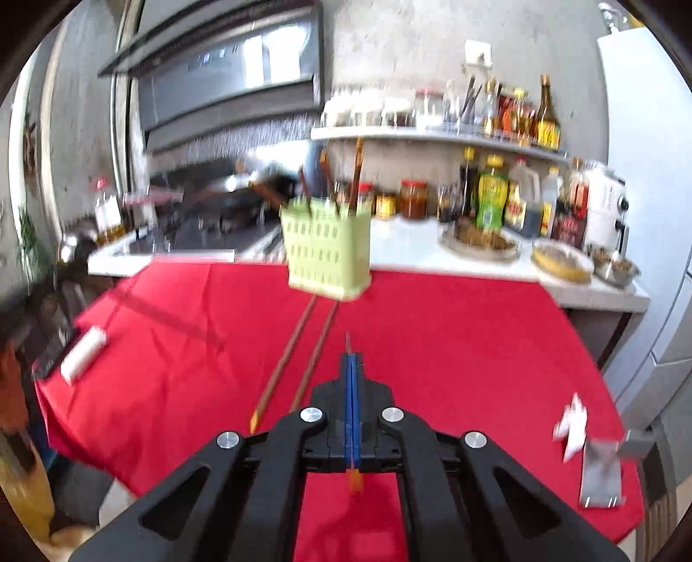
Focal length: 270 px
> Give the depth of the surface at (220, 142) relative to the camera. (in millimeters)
840 mm
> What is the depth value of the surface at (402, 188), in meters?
0.783 m
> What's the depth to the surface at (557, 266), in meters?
0.460 m
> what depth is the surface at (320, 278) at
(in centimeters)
43.8 cm
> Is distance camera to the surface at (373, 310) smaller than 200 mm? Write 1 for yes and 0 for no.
0
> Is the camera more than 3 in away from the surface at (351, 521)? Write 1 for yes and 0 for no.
1
